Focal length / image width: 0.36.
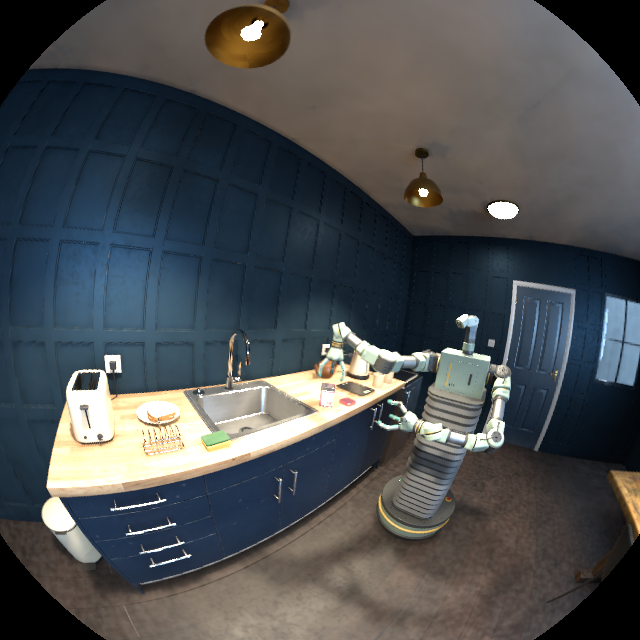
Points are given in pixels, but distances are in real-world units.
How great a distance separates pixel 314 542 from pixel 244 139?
254.3cm

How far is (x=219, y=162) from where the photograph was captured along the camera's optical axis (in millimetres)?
1015

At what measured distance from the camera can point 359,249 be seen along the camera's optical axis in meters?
2.068

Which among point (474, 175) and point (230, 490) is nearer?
point (230, 490)

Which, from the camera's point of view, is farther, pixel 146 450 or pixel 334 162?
pixel 334 162

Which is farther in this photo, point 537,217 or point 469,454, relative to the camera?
point 469,454

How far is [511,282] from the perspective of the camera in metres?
2.136

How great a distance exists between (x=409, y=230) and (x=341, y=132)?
202.3 cm

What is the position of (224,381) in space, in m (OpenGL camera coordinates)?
(-0.572, -0.368, -1.276)

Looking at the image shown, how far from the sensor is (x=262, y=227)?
4.328 ft

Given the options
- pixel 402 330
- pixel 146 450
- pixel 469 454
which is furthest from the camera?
pixel 402 330

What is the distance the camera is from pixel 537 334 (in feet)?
6.234

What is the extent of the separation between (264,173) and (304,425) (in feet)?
4.719

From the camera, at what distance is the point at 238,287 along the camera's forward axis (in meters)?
1.272

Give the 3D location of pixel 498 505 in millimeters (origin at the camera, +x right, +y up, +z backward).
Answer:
(1505, -1564, -1080)

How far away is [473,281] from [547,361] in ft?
4.689

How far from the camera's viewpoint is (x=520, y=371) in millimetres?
2028

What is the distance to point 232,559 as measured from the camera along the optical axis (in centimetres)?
73.4

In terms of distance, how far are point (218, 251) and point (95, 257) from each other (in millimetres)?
659

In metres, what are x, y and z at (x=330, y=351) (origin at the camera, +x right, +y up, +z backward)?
(0.053, -0.158, -1.156)

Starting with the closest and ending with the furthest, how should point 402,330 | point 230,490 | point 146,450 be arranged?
point 146,450
point 230,490
point 402,330

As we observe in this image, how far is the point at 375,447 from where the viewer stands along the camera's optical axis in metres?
1.634

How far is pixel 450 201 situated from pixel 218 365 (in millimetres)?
2393
